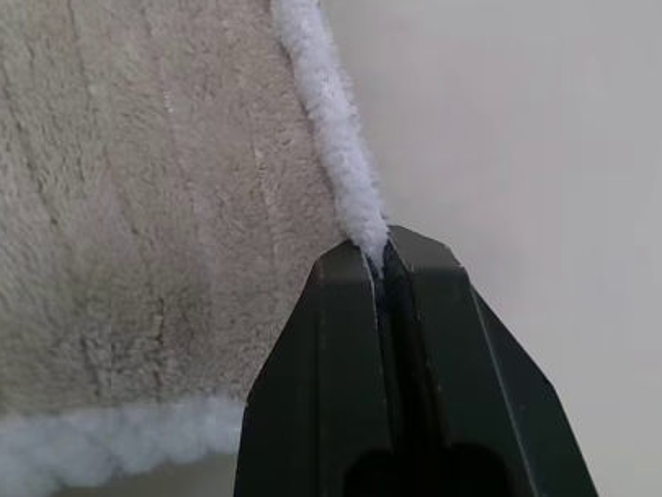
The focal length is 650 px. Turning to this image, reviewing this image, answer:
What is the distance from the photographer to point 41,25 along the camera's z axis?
0.300ft

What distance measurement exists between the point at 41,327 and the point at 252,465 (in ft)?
0.122

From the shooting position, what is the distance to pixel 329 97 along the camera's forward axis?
9.4 centimetres

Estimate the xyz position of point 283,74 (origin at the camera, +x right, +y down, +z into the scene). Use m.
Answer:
(-0.008, -0.028, 0.102)

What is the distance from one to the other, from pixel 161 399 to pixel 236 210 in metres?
0.029

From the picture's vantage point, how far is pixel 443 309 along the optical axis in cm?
7.1

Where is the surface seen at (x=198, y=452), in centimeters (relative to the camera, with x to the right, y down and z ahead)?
(-1.8, 2.8, 8.9)

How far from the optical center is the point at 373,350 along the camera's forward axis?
0.221 feet

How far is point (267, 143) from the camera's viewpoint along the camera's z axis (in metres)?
0.099

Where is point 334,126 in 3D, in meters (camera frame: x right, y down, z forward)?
(0.000, -0.017, 0.092)

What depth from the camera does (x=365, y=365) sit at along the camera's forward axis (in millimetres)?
66

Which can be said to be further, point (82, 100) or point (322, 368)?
point (82, 100)

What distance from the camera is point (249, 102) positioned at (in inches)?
3.95

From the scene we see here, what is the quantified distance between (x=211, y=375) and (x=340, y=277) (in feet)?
0.085

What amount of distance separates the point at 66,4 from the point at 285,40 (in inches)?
1.32

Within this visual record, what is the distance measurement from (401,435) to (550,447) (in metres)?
0.014

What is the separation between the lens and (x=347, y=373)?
65 mm

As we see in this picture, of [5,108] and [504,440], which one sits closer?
[504,440]

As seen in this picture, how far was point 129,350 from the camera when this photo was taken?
0.085 metres

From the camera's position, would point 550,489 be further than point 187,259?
No

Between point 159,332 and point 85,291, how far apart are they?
1.1 cm
